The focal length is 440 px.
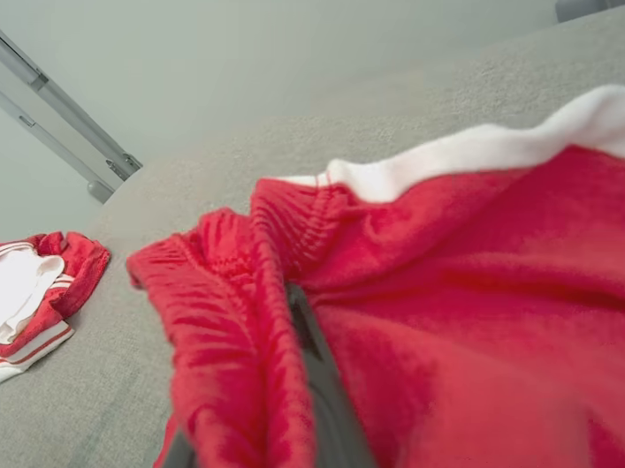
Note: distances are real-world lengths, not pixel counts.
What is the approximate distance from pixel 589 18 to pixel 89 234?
489 millimetres

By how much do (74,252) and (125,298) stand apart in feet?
0.41

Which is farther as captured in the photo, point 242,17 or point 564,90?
point 242,17

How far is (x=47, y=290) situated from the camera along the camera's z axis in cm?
36.1

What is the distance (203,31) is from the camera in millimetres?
721

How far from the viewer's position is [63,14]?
31.11 inches

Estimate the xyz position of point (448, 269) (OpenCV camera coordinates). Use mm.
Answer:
(42, 11, 142)

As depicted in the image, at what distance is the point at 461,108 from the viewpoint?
0.860 feet

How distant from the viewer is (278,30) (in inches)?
26.58

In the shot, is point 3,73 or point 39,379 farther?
point 3,73

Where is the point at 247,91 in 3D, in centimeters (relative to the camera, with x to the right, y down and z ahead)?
(-11.6, -25.6, 79.5)

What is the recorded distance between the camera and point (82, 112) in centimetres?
101.8

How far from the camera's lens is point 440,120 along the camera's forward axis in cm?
26.3

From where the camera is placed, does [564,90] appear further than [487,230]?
Yes

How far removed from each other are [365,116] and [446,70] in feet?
0.19

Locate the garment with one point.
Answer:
(527,316)

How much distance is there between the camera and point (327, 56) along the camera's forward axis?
68.3 cm

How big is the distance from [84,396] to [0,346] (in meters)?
0.12
